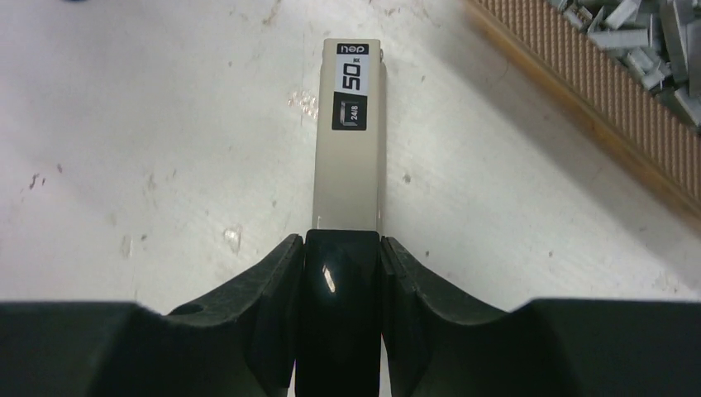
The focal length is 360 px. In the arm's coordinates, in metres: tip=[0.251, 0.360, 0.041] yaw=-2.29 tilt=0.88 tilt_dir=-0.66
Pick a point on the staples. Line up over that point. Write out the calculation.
Staples: at (646, 42)
Spot straight below the gripper: (340, 242)
Error right in the image ≈ 0.135 m
Error up in the image ≈ 0.089 m
Image right, in the arm's axes = (cos(yaw), sin(yaw)) = (cos(-2.29), sin(-2.29)) = (-0.659, -0.752)
Image up, in the arm's axes = (-sin(yaw), cos(yaw)) = (0.752, -0.659)
Move = error right × image right + error up × image up = 0.135 × (-0.659, -0.752) + 0.089 × (0.752, -0.659) = (-0.022, -0.160) m
Goal = tip + move = (0.251, 0.360) + (-0.022, -0.160) = (0.229, 0.200) m
Distance to move = √((-0.022)² + (-0.160)²) = 0.162 m
Lined up to begin with (within 0.02 m)? 0.162 ≥ 0.02, so no
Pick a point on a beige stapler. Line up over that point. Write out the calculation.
Beige stapler: at (350, 133)
Spot straight below the gripper: (340, 242)
Error right in the image ≈ 0.004 m
Error up in the image ≈ 0.045 m
Image right, in the arm's axes = (cos(yaw), sin(yaw)) = (cos(-2.29), sin(-2.29)) = (-0.659, -0.752)
Image up, in the arm's axes = (-sin(yaw), cos(yaw)) = (0.752, -0.659)
Move = error right × image right + error up × image up = 0.004 × (-0.659, -0.752) + 0.045 × (0.752, -0.659) = (0.031, -0.033) m
Goal = tip + move = (0.251, 0.360) + (0.031, -0.033) = (0.282, 0.327) m
Distance to move = √(0.031² + (-0.033)²) = 0.045 m
Lined up to begin with (within 0.02 m)? 0.045 ≥ 0.02, so no
